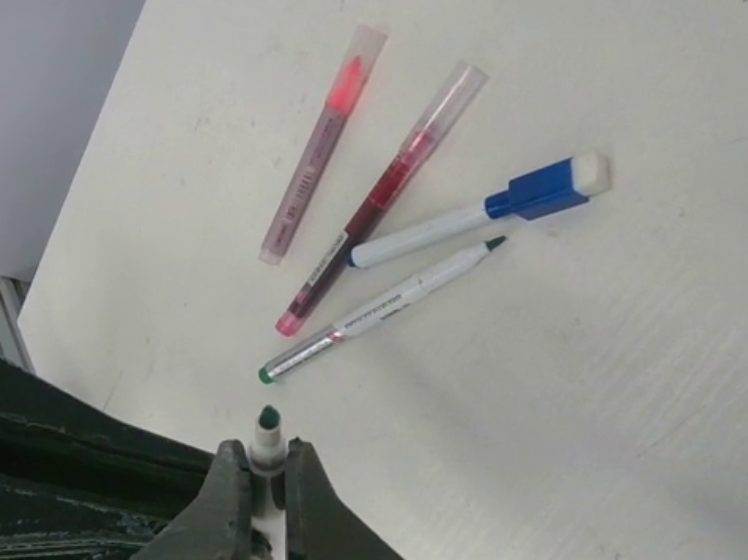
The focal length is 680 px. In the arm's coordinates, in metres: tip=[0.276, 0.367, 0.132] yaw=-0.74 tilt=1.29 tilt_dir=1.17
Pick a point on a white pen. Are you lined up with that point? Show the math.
White pen: pixel (424, 282)
Where the gripper would land if it went straight down: (546, 481)
Error right in the picture ≈ -0.040 m
Error up in the picture ≈ 0.080 m
Picture right, in the arm's axes = (cos(yaw), sin(yaw)) = (cos(-0.74), sin(-0.74)) = (0.738, -0.674)
Picture up, in the arm's axes = (-sin(yaw), cos(yaw)) = (0.674, 0.738)
Move = error right × picture right + error up × picture up = -0.040 × (0.738, -0.674) + 0.080 × (0.674, 0.738) = (0.024, 0.086) m
Target = tip + move = (0.276, 0.367) + (0.024, 0.086) = (0.300, 0.453) m
Length of the move = √(0.024² + 0.086²) = 0.089 m
Lined up (within 0.02 m)? 0.089 ≥ 0.02, so no
